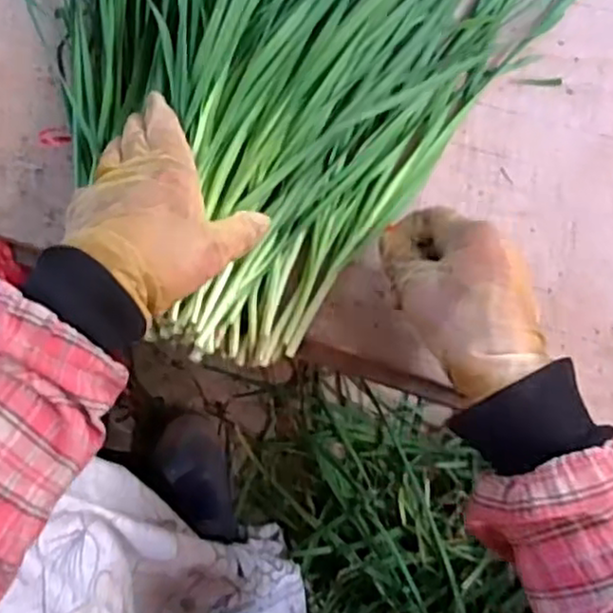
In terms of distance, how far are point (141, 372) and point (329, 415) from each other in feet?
0.731

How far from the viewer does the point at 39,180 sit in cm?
47.4

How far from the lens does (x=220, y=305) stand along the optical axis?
1.309ft

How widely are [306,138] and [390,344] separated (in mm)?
142

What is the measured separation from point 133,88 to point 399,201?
0.658ft

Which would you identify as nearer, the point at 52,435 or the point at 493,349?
the point at 52,435

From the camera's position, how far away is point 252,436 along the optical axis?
810 mm

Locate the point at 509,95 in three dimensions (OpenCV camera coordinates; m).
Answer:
(0.147, -0.155, 0.489)

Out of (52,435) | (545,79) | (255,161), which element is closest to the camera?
(52,435)

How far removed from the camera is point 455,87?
1.599 ft

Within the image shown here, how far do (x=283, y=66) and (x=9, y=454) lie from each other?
266mm

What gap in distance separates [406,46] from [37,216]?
0.288 meters

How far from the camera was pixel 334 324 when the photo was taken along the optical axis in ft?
1.469

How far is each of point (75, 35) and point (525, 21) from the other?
0.341 meters

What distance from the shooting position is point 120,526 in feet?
1.439

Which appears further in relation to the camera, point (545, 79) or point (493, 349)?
point (545, 79)

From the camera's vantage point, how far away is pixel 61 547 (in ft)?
1.341

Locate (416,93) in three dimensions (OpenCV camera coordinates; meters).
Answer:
(0.079, -0.155, 0.480)

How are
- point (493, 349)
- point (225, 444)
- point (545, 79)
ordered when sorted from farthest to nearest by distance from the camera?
point (225, 444) > point (545, 79) > point (493, 349)

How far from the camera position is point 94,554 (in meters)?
0.428

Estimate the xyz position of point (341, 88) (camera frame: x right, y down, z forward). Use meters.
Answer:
(0.023, -0.145, 0.438)

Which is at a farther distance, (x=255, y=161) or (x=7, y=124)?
(x=7, y=124)

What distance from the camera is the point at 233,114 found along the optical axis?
1.298ft
